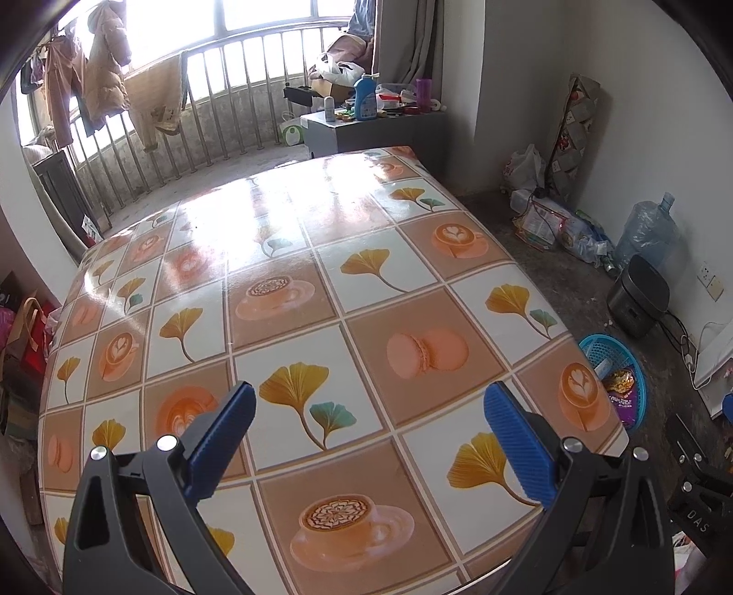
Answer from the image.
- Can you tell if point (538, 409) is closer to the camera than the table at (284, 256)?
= Yes
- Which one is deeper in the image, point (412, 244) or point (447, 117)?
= point (447, 117)
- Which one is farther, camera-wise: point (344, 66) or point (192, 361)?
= point (344, 66)
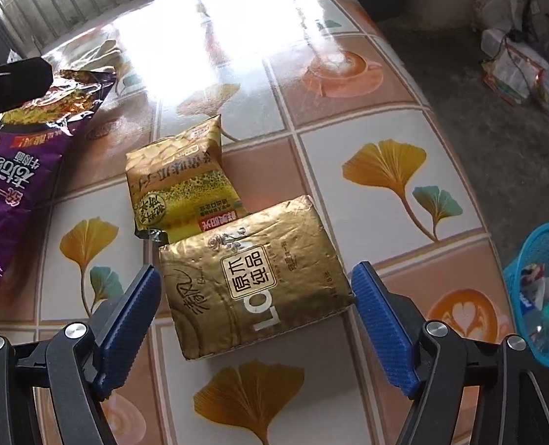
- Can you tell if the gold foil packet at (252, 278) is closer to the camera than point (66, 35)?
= Yes
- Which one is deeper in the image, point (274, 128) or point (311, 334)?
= point (274, 128)
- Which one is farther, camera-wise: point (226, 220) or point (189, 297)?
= point (226, 220)
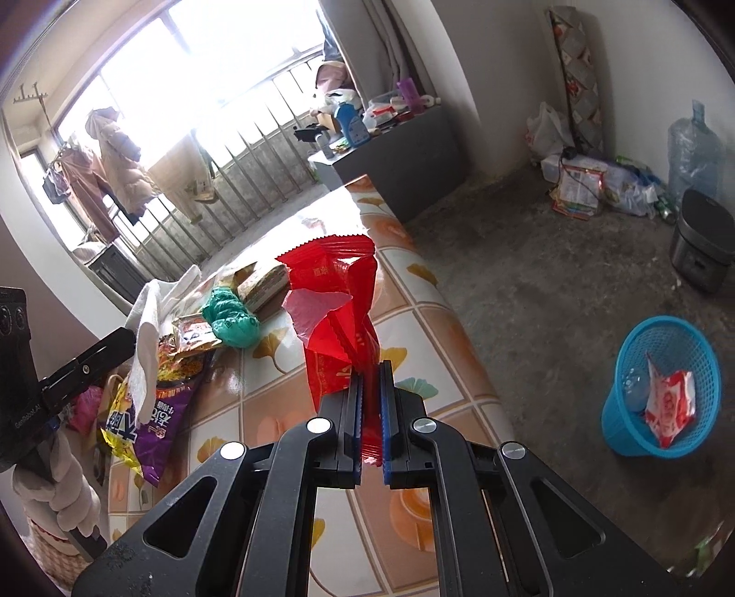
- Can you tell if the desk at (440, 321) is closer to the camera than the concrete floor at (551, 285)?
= Yes
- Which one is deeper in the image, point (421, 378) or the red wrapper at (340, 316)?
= point (421, 378)
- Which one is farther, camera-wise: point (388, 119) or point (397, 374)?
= point (388, 119)
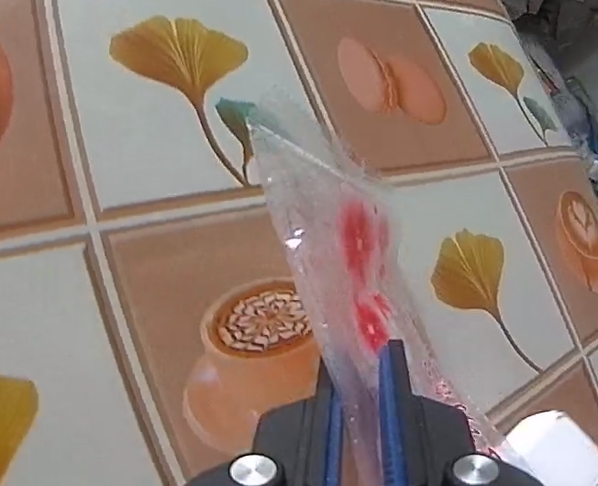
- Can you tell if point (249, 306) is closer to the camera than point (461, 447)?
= No
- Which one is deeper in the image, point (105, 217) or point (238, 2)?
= point (238, 2)
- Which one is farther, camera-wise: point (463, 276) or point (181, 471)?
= point (463, 276)
